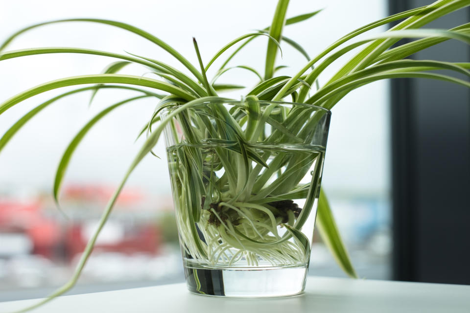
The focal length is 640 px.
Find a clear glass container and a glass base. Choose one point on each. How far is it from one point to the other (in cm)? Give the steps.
Clear glass container: pixel (246, 192), depth ≈ 34.0 cm
Glass base: pixel (246, 280), depth ≈ 33.5 cm
Gap across the image ≈ 4.6 cm
Depth gap = 34.0 - 33.5 = 0.5 cm
Distance = √(gap across the image² + depth gap²) = √(4.6² + 0.5²) = 4.6 cm
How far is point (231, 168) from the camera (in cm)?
34.1
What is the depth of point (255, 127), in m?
0.340
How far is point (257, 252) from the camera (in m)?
0.341
